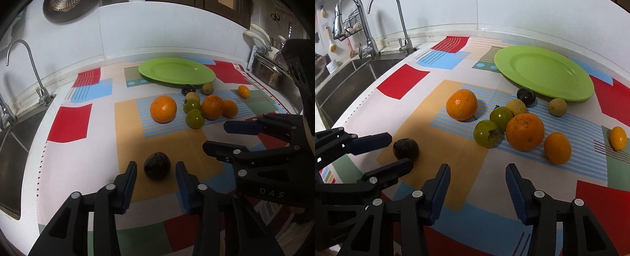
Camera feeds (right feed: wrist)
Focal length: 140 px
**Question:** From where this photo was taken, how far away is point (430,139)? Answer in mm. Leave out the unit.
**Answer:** 171

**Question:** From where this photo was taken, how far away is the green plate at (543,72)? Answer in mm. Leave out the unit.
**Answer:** 249

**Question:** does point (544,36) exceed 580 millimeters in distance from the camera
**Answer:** No

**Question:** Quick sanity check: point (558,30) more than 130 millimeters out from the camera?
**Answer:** Yes

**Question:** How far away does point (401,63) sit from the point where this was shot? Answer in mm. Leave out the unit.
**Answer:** 338

